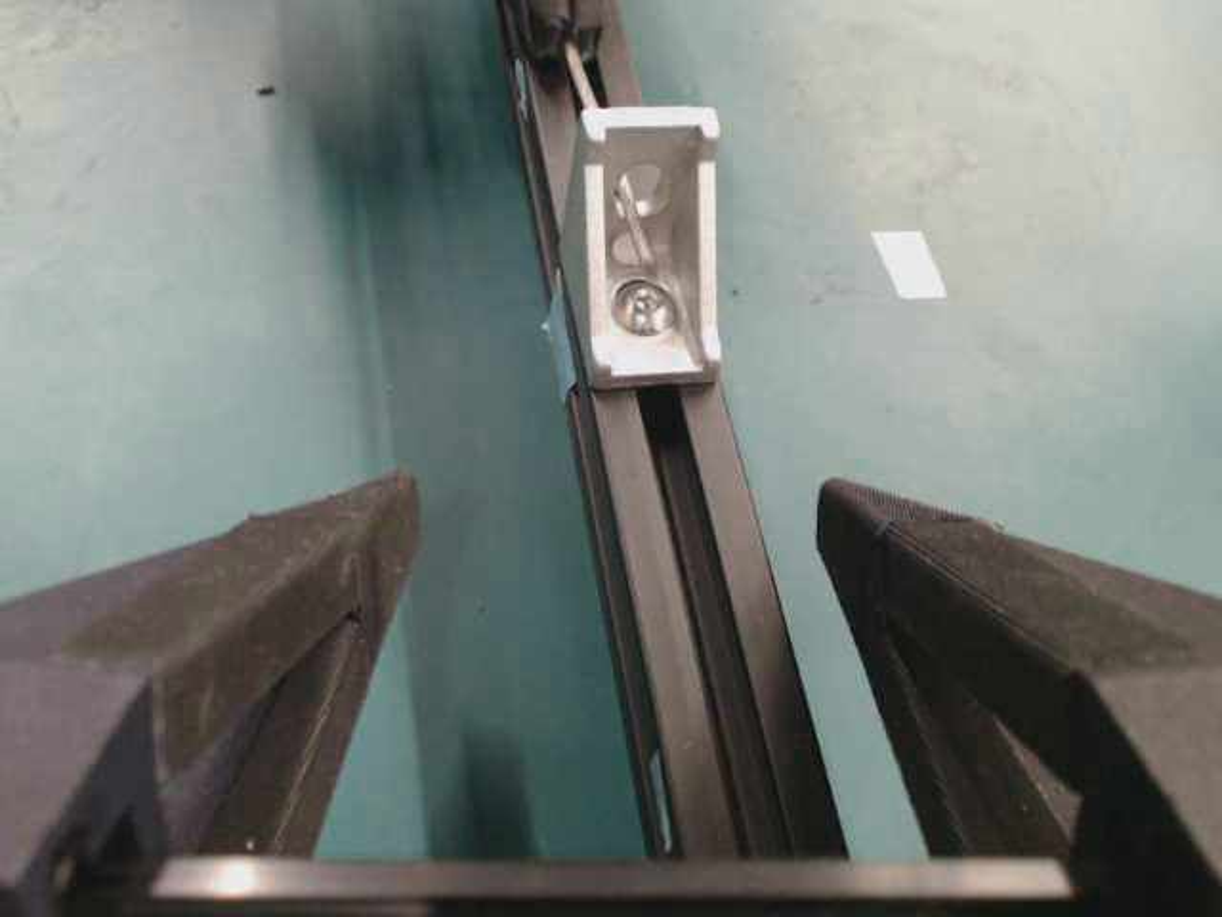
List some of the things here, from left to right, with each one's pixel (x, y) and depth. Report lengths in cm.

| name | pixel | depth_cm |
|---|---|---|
| silver metal corner bracket | [638, 232] | 17.8 |
| silver screw | [642, 308] | 17.5 |
| white paper sticker | [909, 262] | 24.4 |

